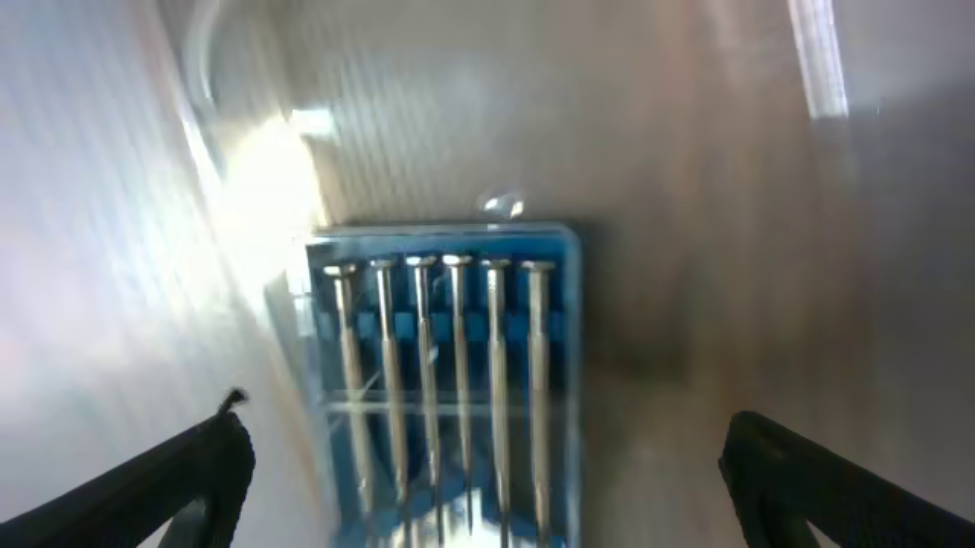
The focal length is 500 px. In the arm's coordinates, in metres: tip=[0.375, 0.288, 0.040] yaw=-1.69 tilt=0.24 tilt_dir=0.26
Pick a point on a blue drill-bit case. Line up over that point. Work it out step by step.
Blue drill-bit case: at (533, 241)
Where the gripper would land: (497, 367)
Offset right in the picture ≈ 0.009 m
Offset up in the picture ≈ 0.035 m
Picture right, in the arm's axes = (cos(yaw), sin(yaw)) = (cos(-1.69), sin(-1.69)) = (-0.119, -0.993)
Picture up, in the arm's axes = (-sin(yaw), cos(yaw)) = (0.993, -0.119)
Move = offset right * picture right + offset up * picture up = 0.009 * (-0.119, -0.993) + 0.035 * (0.993, -0.119) = (0.034, -0.013) m
New position = tip + move = (0.375, 0.288) + (0.034, -0.013) = (0.409, 0.275) m
Length of the move = sqrt(0.034^2 + (-0.013)^2) = 0.036 m
Lined up to begin with (within 0.02 m)? 0.036 >= 0.02, so no
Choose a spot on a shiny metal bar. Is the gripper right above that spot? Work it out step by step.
Shiny metal bar: at (495, 265)
Where the gripper would land: (497, 367)
Offset right in the picture ≈ -0.001 m
Offset up in the picture ≈ 0.029 m
Picture right, in the arm's axes = (cos(yaw), sin(yaw)) = (cos(-1.69), sin(-1.69)) = (-0.119, -0.993)
Picture up, in the arm's axes = (-sin(yaw), cos(yaw)) = (0.993, -0.119)
Move = offset right * picture right + offset up * picture up = -0.001 * (-0.119, -0.993) + 0.029 * (0.993, -0.119) = (0.029, -0.002) m
New position = tip + move = (0.375, 0.288) + (0.029, -0.002) = (0.404, 0.286) m
Length of the move = sqrt(0.029^2 + (-0.002)^2) = 0.029 m
Lined up (within 0.02 m)? 0.029 >= 0.02, so no
